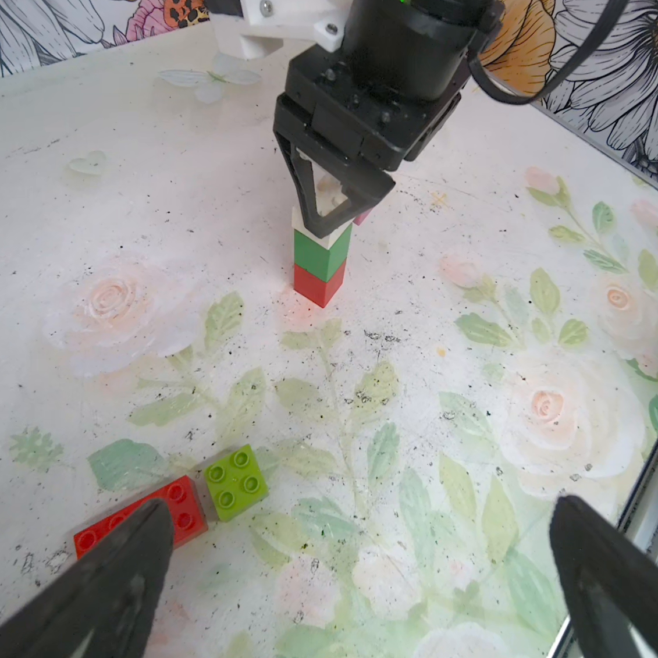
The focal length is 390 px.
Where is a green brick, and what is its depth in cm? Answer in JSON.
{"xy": [233, 475], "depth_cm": 24.4}
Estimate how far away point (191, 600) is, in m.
0.226
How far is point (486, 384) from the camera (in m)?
0.321
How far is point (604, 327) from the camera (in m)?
0.368
